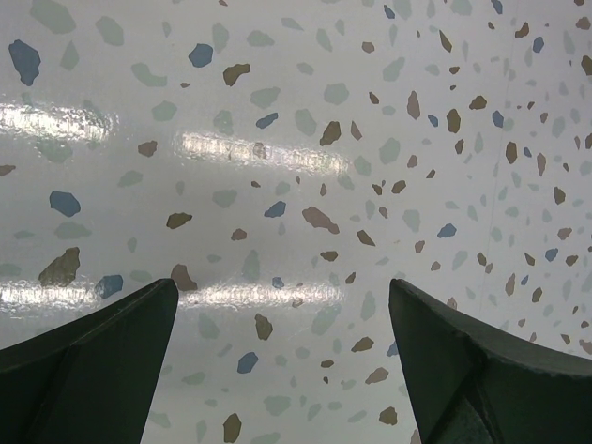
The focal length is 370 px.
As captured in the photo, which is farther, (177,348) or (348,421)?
(348,421)

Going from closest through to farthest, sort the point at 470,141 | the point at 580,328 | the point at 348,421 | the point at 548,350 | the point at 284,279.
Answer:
the point at 548,350 → the point at 284,279 → the point at 348,421 → the point at 470,141 → the point at 580,328

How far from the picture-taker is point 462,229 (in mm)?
302

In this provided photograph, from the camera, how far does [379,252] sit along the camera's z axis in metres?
0.27

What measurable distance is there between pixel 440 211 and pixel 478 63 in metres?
0.12

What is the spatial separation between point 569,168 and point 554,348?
0.18m

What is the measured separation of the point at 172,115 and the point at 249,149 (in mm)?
49

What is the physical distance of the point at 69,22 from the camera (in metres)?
0.19

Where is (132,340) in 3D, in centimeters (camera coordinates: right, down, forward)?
(-4.9, 3.5, 10.8)

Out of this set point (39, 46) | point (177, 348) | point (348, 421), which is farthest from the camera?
point (348, 421)

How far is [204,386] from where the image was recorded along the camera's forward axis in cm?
23.3

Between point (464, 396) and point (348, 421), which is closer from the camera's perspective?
point (464, 396)

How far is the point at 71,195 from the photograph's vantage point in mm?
199

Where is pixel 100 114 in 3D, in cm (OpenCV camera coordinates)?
(-10.7, -5.9, 20.1)

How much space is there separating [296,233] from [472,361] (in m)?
0.18

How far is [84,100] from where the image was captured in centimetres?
19.8

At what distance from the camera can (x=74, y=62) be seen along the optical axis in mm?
195

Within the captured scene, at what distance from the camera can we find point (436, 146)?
0.28 metres

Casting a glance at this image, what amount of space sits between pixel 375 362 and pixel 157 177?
20.7cm

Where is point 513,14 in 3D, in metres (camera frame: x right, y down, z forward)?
(0.184, -0.175, 0.304)

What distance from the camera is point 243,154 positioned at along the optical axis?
0.759 ft

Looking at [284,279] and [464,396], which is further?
[284,279]
